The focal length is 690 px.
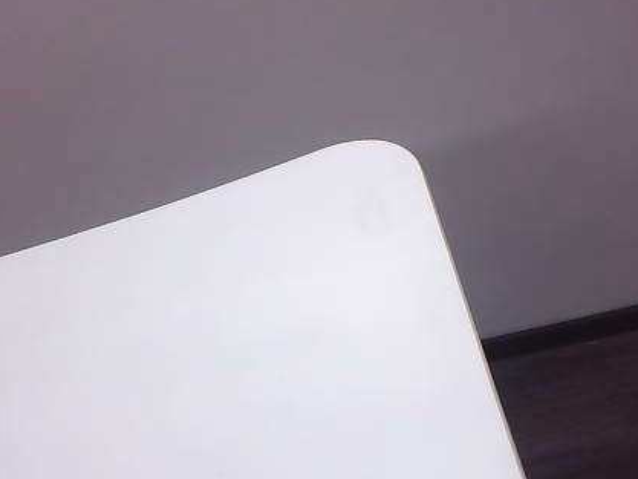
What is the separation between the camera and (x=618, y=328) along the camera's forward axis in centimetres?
111.4

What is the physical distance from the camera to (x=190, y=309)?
394 millimetres

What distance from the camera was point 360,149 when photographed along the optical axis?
0.454 meters

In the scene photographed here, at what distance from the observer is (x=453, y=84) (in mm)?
803

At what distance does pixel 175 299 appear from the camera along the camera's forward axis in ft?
1.324

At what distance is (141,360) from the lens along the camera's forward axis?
0.377m

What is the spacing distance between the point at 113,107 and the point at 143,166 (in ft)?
0.262

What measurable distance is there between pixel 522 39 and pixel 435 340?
54.4cm

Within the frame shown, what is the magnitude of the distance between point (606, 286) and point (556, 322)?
0.318 feet

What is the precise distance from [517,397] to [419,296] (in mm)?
832

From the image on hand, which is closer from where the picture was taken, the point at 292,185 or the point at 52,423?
the point at 52,423

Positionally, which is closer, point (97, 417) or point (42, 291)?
point (97, 417)

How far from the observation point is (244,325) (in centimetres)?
37.4

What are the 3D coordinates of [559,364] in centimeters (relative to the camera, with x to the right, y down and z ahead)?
(39.9, 20.8, 112.3)

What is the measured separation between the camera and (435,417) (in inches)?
11.79

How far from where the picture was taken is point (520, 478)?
0.877ft

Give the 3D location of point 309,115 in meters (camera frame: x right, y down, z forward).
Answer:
(-0.010, -0.143, 0.820)

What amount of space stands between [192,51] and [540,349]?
739 mm

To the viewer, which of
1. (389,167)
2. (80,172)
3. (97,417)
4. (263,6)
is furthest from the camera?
(80,172)

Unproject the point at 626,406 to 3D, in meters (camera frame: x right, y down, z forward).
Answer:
(0.478, 0.259, 1.041)

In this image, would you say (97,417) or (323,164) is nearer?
(97,417)

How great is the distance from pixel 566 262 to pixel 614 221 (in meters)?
0.092

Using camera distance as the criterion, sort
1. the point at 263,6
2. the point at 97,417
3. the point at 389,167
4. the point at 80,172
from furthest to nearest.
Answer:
1. the point at 80,172
2. the point at 263,6
3. the point at 389,167
4. the point at 97,417
